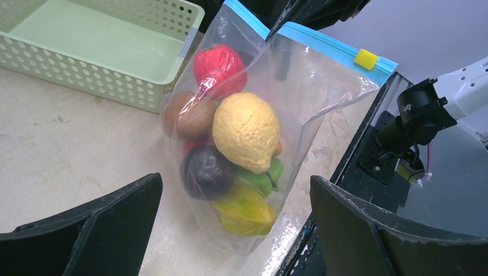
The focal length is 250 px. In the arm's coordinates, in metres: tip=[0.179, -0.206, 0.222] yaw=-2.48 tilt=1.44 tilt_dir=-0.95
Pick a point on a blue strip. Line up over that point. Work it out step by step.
Blue strip: at (341, 52)
Spot straight below the gripper: (194, 247)
Error right in the picture ≈ 0.069 m
Error up in the picture ≈ 0.093 m
Picture right, in the arm's axes = (cos(yaw), sin(yaw)) = (cos(-2.48), sin(-2.48)) = (-0.789, -0.614)
Picture up, in the arm's axes = (-sin(yaw), cos(yaw)) = (0.614, -0.789)
Move = error right · picture right + error up · picture up = 0.069 · (-0.789, -0.614) + 0.093 · (0.614, -0.789) = (0.003, -0.116) m
Goal = tip + move = (0.179, -0.206) + (0.003, -0.116) = (0.182, -0.322) m
Distance to move = √(0.003² + (-0.116)²) = 0.116 m
Already lined up (within 0.02 m)? 0.116 ≥ 0.02, so no
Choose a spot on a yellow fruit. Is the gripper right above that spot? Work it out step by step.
Yellow fruit: at (248, 217)
Spot straight below the gripper: (194, 247)
Error right in the picture ≈ 0.044 m
Error up in the picture ≈ 0.015 m
Picture right, in the arm's axes = (cos(yaw), sin(yaw)) = (cos(-2.48), sin(-2.48)) = (-0.789, -0.614)
Picture up, in the arm's axes = (-sin(yaw), cos(yaw)) = (0.614, -0.789)
Move = error right · picture right + error up · picture up = 0.044 · (-0.789, -0.614) + 0.015 · (0.614, -0.789) = (-0.026, -0.039) m
Goal = tip + move = (0.179, -0.206) + (-0.026, -0.039) = (0.153, -0.245) m
Distance to move = √((-0.026)² + (-0.039)²) = 0.047 m
Lined up (within 0.02 m)? 0.047 ≥ 0.02, so no
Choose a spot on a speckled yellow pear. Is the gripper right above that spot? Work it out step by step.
Speckled yellow pear: at (246, 123)
Spot straight below the gripper: (194, 247)
Error right in the picture ≈ 0.022 m
Error up in the picture ≈ 0.085 m
Picture right, in the arm's axes = (cos(yaw), sin(yaw)) = (cos(-2.48), sin(-2.48)) = (-0.789, -0.614)
Picture up, in the arm's axes = (-sin(yaw), cos(yaw)) = (0.614, -0.789)
Move = error right · picture right + error up · picture up = 0.022 · (-0.789, -0.614) + 0.085 · (0.614, -0.789) = (0.035, -0.081) m
Goal = tip + move = (0.179, -0.206) + (0.035, -0.081) = (0.214, -0.287) m
Distance to move = √(0.035² + (-0.081)²) = 0.088 m
Lined up (within 0.02 m)? 0.088 ≥ 0.02, so no
